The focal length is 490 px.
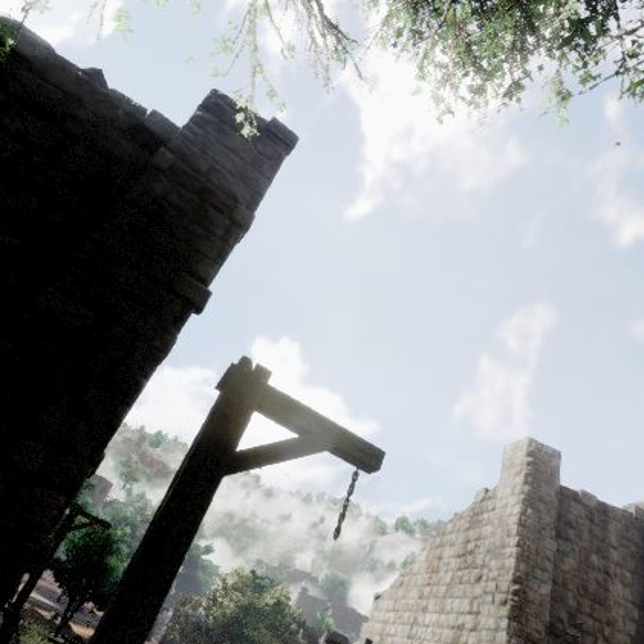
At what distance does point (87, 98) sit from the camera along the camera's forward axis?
253 inches

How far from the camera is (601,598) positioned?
555 inches

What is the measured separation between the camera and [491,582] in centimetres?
1400

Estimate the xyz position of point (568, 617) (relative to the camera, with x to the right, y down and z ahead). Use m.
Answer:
(7.23, 8.70, 13.50)

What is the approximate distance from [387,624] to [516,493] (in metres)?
9.03

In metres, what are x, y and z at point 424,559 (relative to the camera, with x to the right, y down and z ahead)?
(4.18, 9.72, 19.04)

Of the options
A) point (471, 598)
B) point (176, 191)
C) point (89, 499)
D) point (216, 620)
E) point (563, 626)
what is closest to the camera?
point (176, 191)

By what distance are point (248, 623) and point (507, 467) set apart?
638 inches

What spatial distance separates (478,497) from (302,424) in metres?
15.7

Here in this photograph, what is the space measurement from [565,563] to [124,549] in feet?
120

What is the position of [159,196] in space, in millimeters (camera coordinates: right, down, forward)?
(-1903, -1435, 5944)

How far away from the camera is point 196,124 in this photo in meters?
6.66

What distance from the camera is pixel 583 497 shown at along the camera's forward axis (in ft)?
51.5

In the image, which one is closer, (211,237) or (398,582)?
(211,237)

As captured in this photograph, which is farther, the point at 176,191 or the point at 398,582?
the point at 398,582

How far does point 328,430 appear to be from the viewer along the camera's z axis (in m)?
4.08

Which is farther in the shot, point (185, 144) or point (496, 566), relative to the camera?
point (496, 566)

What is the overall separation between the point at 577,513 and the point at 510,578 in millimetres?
3759

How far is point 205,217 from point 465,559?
607 inches

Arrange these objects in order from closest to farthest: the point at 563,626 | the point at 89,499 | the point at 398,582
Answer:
the point at 563,626, the point at 398,582, the point at 89,499

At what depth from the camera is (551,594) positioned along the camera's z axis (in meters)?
13.7

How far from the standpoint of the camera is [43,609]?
48.3 metres

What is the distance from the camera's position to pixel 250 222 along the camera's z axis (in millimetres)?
6457
